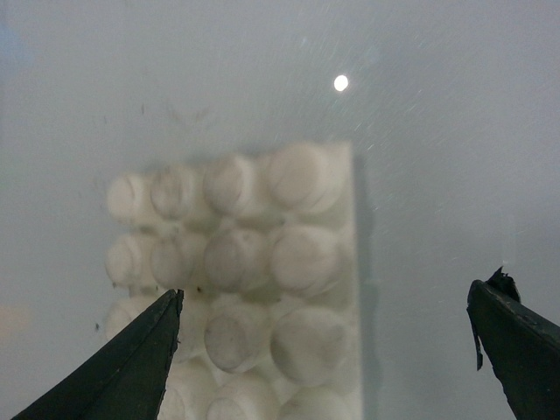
Judging by depth only, is the spot at pixel [76, 339] nearer to the viewer than the spot at pixel [171, 172]?
no
What is the true 3D distance from the spot at pixel [506, 209] to the spot at pixel [419, 404]? I need it in meters. Reply in plain English.
Close to 0.080 meters.
Please identify which of the spot at pixel [107, 84] and the spot at pixel [419, 404] is nearest the camera. Reply in plain English.
It's the spot at pixel [419, 404].
What's the z-distance of the spot at pixel [209, 397] from the camera? I need it in meters. Reply in plain English.
Depth: 0.146 meters.
I'd like the distance from the camera to the spot at pixel [506, 209]. I need it in meters. Reply in plain English.
Roughly 0.123 meters.
